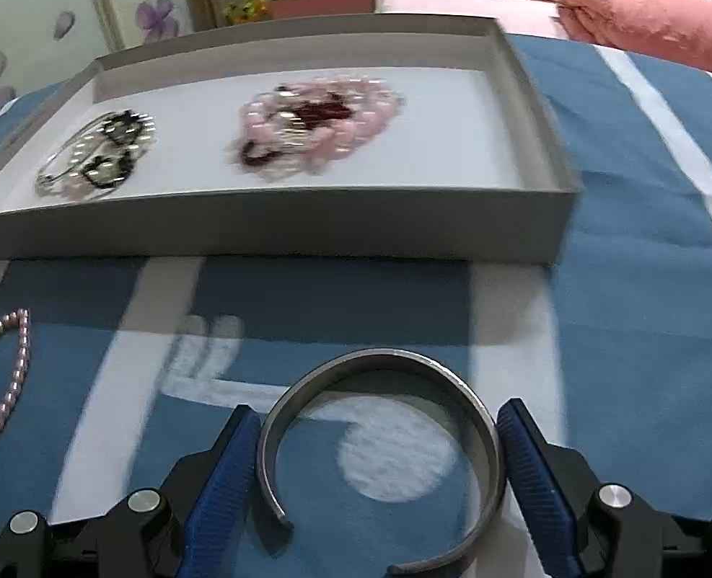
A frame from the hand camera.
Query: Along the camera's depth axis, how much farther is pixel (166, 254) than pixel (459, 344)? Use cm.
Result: I'd say 3.4 cm.
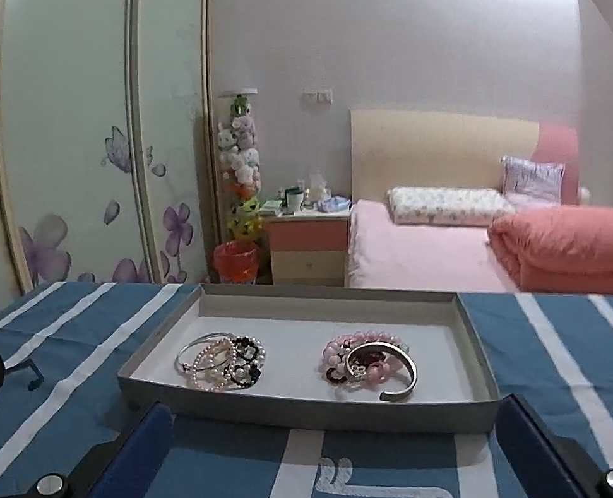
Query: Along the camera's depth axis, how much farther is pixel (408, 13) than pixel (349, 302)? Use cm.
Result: I'd say 155.6 cm.
